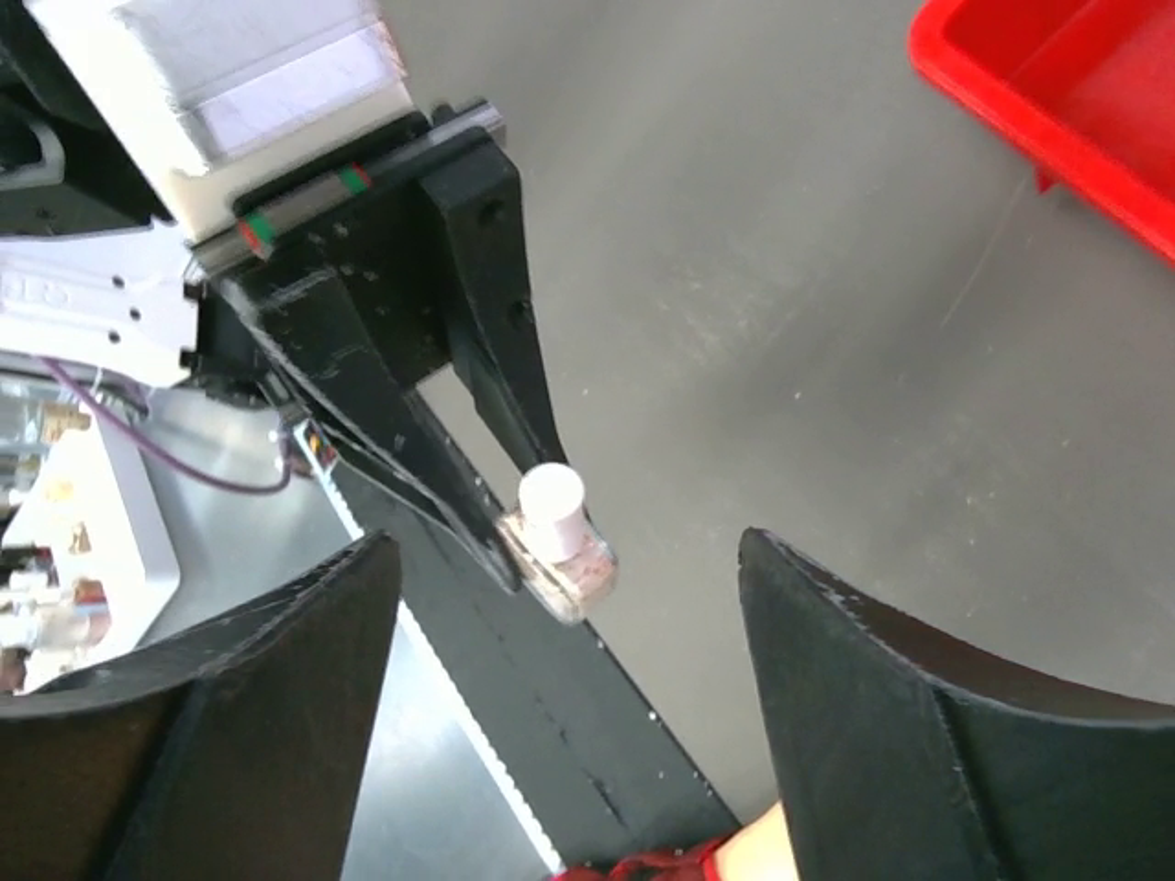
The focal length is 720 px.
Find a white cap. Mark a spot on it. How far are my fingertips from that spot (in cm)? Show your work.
Where the fingertips would meet: at (569, 544), depth ~ 14.9 cm
White cap: at (553, 494), depth ~ 17.6 cm
Forward = object depth - fingertip depth = 17.6 - 14.9 = 2.7 cm
Right of the fingertips ~ -0.5 cm
Down from the fingertips ~ -0.8 cm
Total distance = sqrt(forward**2 + right**2 + down**2) = sqrt(2.7**2 + (-0.5)**2 + (-0.8)**2) = 2.9 cm
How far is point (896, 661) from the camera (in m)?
0.082
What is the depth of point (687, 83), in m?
0.455
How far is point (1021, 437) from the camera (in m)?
0.334
